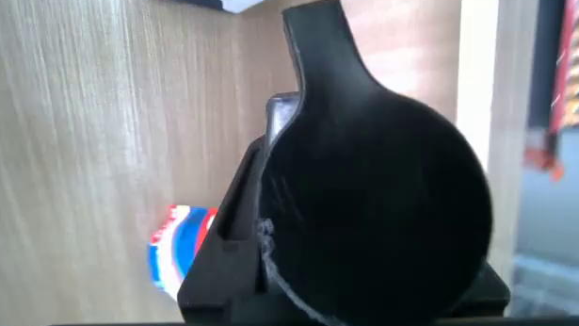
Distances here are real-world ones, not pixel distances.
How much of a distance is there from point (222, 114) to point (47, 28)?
176 millimetres

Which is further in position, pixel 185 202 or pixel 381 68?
pixel 381 68

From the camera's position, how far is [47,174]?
10.17 inches

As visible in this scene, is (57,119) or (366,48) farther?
(366,48)

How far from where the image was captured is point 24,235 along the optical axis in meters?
0.253

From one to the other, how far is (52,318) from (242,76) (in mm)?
311

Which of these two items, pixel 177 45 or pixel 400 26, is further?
pixel 400 26

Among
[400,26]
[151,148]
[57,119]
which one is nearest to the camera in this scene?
[57,119]

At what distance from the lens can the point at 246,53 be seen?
1.258 ft

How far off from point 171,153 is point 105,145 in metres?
0.063

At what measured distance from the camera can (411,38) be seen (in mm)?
411

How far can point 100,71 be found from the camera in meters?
0.276

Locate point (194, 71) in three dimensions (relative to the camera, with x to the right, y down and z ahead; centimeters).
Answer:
(-10.5, -10.2, 33.8)

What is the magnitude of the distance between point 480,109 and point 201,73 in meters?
0.277

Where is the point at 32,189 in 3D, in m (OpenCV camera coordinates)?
(-0.213, 0.022, 0.252)

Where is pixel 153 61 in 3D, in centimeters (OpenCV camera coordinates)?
(-13.6, -10.2, 30.7)

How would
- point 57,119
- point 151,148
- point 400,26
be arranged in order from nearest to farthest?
point 57,119 < point 151,148 < point 400,26

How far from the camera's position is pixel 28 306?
0.261 metres

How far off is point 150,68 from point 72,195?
13.9 centimetres

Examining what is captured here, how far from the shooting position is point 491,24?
222 millimetres

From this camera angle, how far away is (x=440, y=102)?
1.315 ft

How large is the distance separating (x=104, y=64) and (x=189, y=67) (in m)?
0.084

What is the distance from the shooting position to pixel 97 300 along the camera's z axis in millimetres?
296
